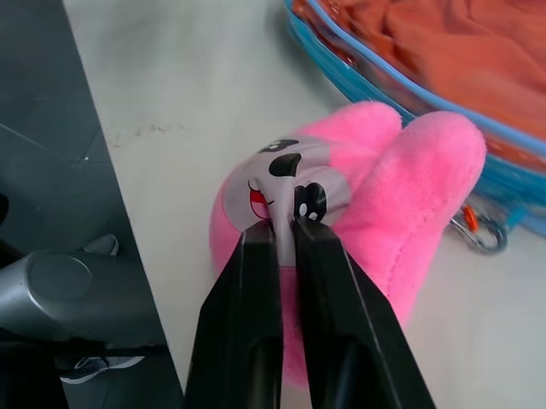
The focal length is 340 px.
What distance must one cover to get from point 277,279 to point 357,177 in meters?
0.056

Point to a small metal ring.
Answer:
(474, 229)

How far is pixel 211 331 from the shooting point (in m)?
0.061

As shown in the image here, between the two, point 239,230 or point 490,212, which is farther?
point 490,212

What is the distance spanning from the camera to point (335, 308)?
0.062 metres

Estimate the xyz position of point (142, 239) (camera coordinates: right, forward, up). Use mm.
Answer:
(-67, 181, -20)

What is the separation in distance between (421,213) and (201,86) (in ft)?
0.627

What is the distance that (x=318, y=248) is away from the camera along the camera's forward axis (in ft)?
0.249

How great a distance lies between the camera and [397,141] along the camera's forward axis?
0.332 feet

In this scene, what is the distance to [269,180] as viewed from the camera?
99mm

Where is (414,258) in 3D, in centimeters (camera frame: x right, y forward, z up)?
(4.2, 9.7, -1.6)

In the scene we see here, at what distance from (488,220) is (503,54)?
9.3cm

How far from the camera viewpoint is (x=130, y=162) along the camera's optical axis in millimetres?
215

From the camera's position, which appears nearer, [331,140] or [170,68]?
[331,140]

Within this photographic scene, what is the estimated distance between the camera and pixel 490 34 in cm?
18.5

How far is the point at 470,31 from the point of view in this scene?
18.9 centimetres

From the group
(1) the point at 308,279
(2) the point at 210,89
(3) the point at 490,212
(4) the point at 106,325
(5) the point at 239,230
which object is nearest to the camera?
(1) the point at 308,279

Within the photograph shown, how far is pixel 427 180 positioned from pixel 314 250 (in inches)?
1.56
